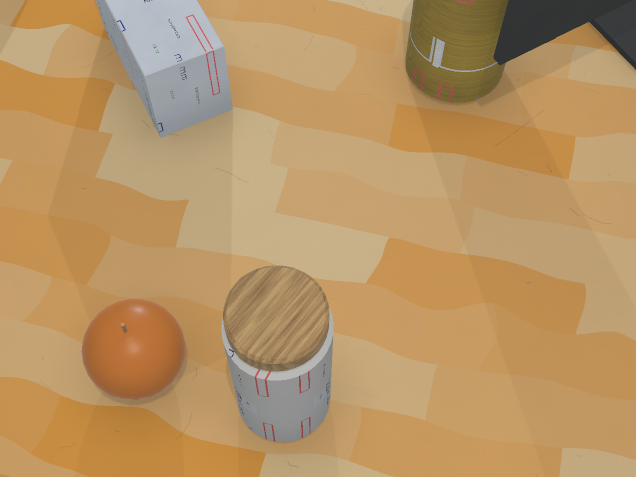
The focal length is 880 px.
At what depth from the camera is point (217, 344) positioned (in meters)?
0.615

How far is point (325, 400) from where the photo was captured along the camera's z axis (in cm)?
55.2

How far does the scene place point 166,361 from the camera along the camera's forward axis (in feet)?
1.835

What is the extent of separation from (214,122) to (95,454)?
0.275 metres

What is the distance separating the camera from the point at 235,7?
2.515 ft

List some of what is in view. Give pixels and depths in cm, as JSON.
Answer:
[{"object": "jar", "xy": [279, 352], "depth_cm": 45.8}]

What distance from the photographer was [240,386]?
0.506 m

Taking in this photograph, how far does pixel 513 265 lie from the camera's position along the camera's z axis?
2.117 feet

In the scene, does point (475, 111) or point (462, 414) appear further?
point (475, 111)

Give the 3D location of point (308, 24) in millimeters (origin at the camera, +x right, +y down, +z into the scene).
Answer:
(-8, -184, 757)

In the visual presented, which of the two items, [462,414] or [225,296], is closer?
[462,414]

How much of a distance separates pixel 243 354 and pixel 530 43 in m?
0.321

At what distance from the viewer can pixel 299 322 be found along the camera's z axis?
46.6 centimetres

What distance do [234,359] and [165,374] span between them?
103mm

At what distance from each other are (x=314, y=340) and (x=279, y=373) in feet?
0.092

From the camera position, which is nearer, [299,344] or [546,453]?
[299,344]

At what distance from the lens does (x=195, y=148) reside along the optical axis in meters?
0.695

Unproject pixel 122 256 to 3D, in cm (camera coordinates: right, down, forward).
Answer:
(-14.4, 1.4, 64.8)
